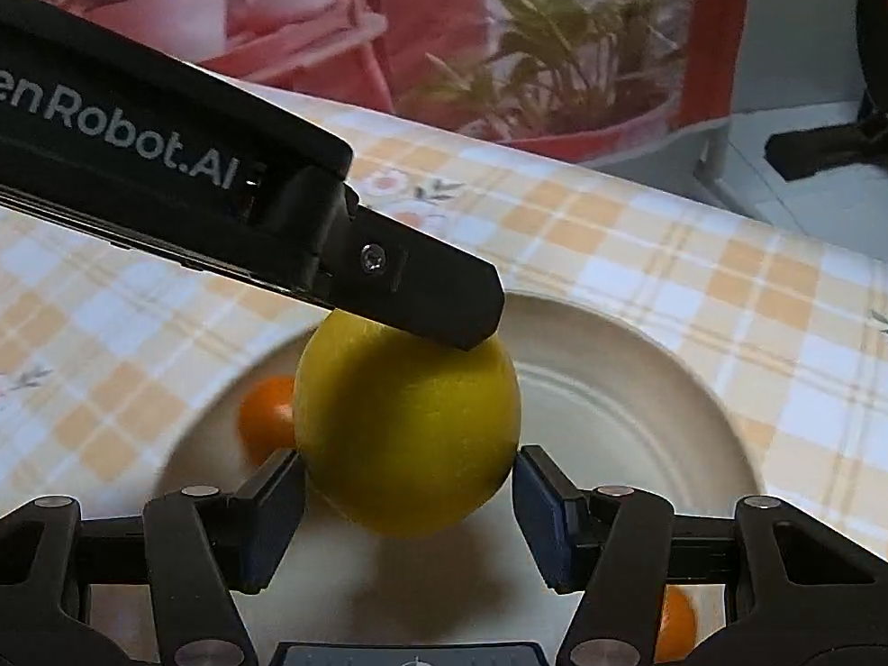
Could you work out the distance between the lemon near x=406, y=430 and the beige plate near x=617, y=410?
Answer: 12.4 centimetres.
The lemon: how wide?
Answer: 4.7 centimetres.
